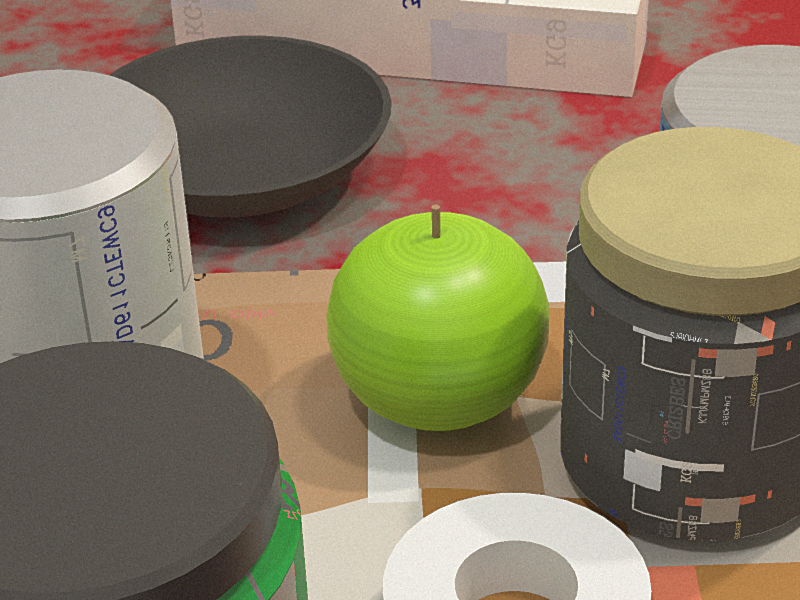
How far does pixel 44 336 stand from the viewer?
468 mm

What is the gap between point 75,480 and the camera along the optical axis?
345 millimetres

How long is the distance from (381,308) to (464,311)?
24 millimetres

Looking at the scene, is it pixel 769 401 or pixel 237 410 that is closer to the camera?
pixel 237 410

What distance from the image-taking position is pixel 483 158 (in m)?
0.66

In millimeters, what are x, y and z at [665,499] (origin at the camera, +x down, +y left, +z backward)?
(54, -72, -483)

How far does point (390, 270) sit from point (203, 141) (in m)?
0.19

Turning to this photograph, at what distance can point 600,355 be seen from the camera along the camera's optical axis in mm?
470

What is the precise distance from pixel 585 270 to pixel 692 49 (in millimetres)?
283

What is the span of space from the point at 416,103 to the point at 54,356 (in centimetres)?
34.3

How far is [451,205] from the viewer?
63.9 centimetres

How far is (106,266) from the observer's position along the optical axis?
1.515ft

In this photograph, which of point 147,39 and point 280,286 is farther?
point 147,39

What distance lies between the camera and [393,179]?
25.74 inches

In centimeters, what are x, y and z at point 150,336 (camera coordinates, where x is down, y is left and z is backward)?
(1.0, 6.8, -48.4)

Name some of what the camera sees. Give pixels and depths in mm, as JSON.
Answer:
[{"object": "bowl", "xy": [263, 118], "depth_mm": 682}]

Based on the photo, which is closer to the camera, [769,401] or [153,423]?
[153,423]

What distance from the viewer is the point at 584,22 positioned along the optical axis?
0.68 meters
